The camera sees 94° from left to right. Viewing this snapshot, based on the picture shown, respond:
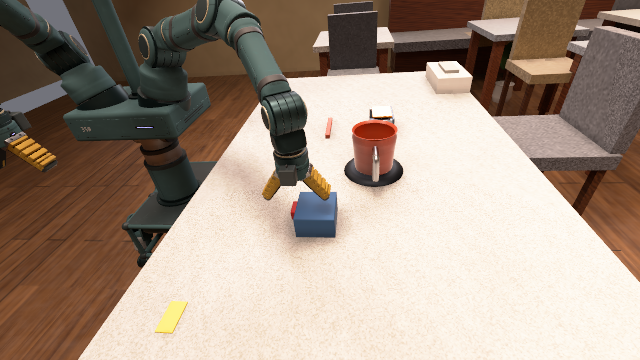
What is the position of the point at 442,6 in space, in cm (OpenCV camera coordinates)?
(148.2, -209.9, 363.1)

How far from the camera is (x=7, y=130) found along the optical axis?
574 mm

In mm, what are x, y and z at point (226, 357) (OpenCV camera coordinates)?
(-149, 283, 478)

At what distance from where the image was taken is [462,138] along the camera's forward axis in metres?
0.99

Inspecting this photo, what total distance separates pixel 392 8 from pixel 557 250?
3.85 meters

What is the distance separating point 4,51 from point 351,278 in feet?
21.64

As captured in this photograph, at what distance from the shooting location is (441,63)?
1.41 m

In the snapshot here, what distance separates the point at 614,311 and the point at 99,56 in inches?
246.59

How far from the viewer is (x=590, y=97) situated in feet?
4.53

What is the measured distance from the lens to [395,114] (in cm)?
118.4

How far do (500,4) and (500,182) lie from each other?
305.3 centimetres

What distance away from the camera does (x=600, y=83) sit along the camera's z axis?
1.32 meters

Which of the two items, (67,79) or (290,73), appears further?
(290,73)

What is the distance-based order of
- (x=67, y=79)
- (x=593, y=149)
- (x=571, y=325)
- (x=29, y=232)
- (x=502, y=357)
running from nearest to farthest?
1. (x=502, y=357)
2. (x=571, y=325)
3. (x=67, y=79)
4. (x=593, y=149)
5. (x=29, y=232)

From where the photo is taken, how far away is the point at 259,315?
20.94 inches

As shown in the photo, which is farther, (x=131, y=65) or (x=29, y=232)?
(x=29, y=232)

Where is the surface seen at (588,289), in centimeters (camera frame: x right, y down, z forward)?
(46.8, 19.1, 52.3)

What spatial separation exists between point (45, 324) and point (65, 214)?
3.133 ft

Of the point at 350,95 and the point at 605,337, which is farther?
the point at 350,95

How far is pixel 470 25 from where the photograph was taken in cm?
296.6

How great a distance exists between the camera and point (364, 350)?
0.47m

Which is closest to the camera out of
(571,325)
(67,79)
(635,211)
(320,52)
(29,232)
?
(571,325)

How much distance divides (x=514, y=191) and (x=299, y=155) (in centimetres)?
55.9
